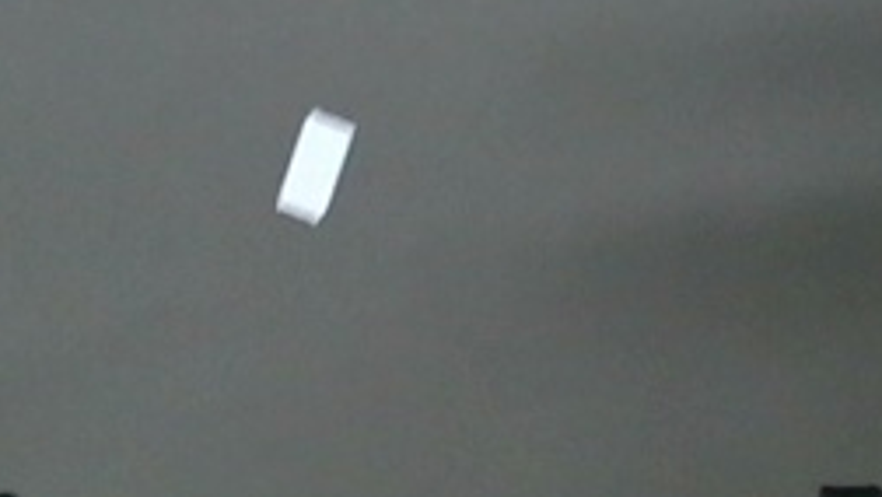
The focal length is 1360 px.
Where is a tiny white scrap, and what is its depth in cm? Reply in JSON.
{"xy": [316, 166], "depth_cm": 49.7}
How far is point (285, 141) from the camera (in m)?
0.497
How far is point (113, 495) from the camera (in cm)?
52.8
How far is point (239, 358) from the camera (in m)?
0.513
